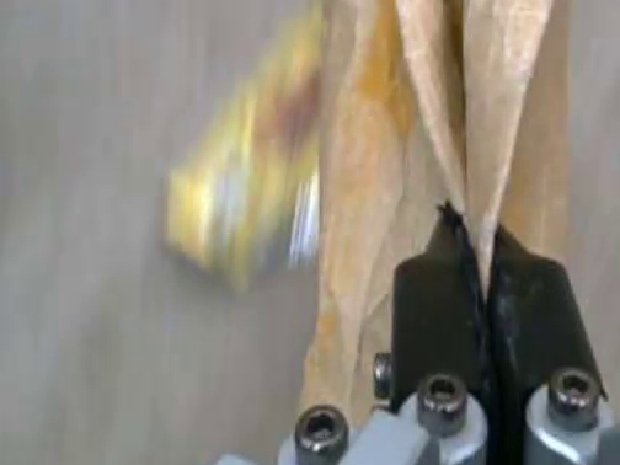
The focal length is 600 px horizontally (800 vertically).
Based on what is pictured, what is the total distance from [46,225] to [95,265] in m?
0.04

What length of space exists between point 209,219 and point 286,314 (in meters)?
0.06

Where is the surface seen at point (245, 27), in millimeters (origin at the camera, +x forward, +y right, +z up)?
(426, -42, 106)

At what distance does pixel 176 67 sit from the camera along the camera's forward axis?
0.41 m

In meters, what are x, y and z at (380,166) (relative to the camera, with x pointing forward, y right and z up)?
(0.148, 0.018, 0.012)

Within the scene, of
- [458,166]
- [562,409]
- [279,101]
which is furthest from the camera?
[279,101]

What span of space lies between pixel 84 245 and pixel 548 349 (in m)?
0.31

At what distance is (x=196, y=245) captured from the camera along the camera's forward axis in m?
0.34

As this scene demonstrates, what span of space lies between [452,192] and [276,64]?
29.8cm

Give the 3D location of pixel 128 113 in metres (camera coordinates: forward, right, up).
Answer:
(0.397, -0.110, 0.055)

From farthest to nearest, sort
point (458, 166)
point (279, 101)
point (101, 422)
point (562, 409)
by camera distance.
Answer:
point (279, 101) → point (101, 422) → point (458, 166) → point (562, 409)

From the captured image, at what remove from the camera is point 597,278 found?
311 mm

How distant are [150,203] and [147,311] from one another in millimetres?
55

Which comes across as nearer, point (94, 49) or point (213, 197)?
point (213, 197)

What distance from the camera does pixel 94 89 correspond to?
1.343 feet

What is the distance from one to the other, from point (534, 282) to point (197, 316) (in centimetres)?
24.1

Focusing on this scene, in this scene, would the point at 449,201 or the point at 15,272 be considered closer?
the point at 449,201

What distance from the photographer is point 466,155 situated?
12.0cm

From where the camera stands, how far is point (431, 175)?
138 millimetres

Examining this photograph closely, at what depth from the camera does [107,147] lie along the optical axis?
1.266 ft

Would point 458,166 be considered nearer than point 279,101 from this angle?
Yes

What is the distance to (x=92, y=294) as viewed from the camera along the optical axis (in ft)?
1.11

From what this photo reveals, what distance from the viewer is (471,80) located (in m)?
0.12
